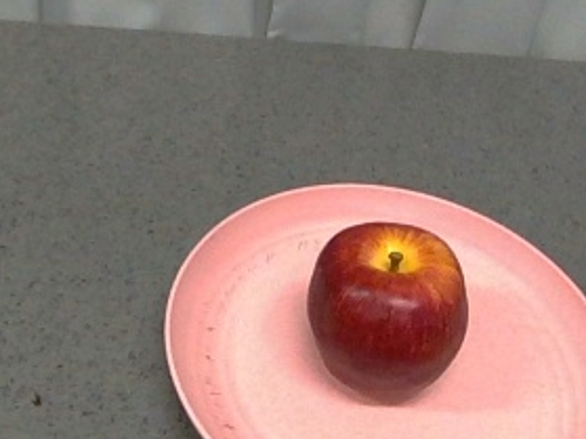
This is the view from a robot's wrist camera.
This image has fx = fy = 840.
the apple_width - 7.4 centimetres
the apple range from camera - 38.2 centimetres
